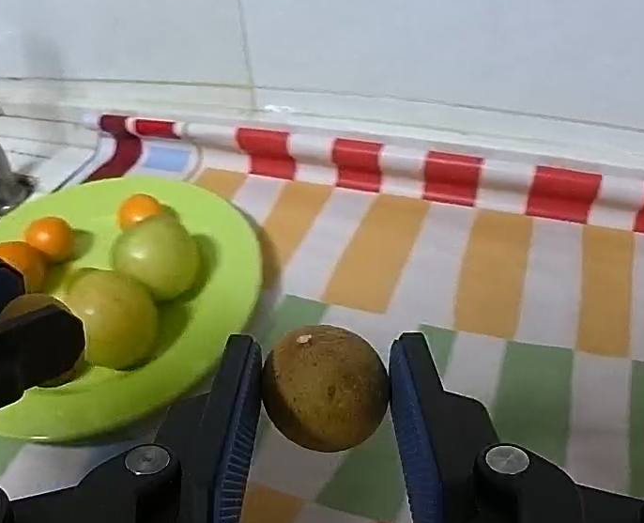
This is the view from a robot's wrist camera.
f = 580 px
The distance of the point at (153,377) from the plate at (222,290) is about 0.067 m.
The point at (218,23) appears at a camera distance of 0.384 m.
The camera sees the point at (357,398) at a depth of 0.115 m.
